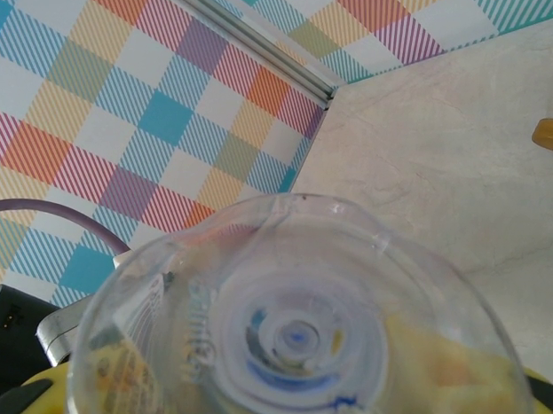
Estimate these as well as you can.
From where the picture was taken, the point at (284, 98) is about 833 mm away.
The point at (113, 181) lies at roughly 690 mm from the camera.
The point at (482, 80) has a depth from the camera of 458 mm.
